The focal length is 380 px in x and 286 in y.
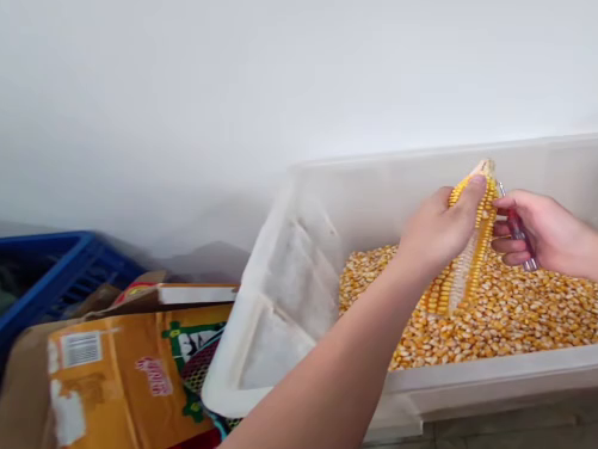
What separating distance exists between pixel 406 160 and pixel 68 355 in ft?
1.624

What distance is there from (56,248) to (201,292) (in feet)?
1.349

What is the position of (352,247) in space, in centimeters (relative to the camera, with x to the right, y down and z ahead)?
(9.8, 5.5, 71.5)

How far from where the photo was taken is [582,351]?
239 millimetres

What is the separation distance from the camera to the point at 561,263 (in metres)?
0.277

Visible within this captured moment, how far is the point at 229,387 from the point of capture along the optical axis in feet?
1.098

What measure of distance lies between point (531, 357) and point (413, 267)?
12.5cm

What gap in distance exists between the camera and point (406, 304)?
0.914 ft

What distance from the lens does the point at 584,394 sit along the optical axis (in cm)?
38.7

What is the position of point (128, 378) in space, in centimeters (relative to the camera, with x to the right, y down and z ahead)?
(-17.9, 23.8, 59.8)

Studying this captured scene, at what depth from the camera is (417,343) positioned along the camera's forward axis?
19.72 inches

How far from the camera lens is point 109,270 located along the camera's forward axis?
0.871 m

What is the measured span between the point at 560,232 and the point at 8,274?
87.3 centimetres

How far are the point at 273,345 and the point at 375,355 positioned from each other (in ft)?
0.532

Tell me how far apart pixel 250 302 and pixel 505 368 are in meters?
0.224

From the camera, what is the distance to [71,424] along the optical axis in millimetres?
545

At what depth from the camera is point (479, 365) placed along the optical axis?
0.269 meters

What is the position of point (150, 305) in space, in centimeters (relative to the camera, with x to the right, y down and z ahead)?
(-17.5, 13.8, 64.0)
